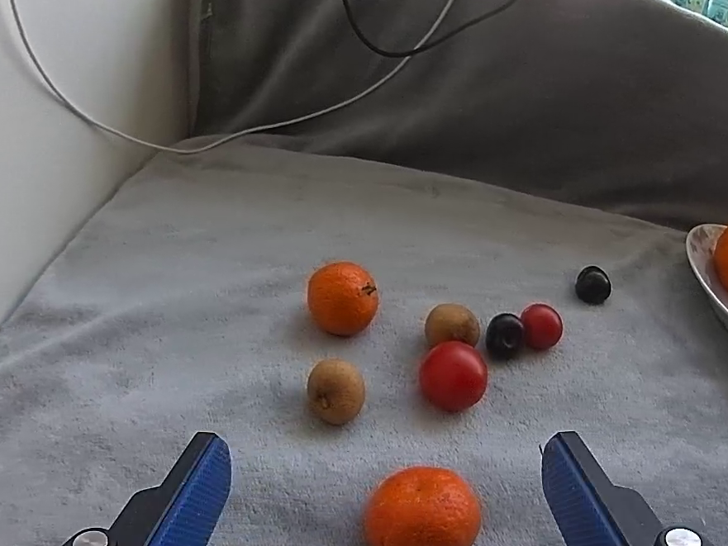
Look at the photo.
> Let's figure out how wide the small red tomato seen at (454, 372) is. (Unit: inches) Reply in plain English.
The span of the small red tomato seen at (454, 372) from edge to edge is 1.3 inches.
